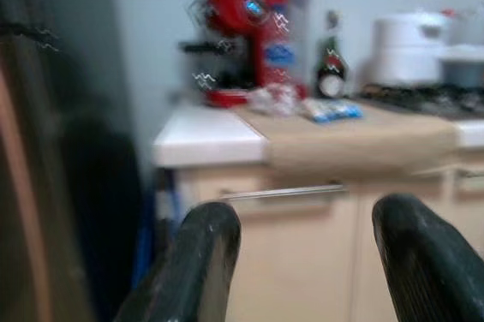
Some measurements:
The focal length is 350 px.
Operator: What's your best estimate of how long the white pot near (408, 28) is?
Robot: 17.6 cm
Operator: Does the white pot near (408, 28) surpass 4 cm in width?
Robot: Yes
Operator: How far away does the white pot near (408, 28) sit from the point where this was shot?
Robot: 82.0 cm
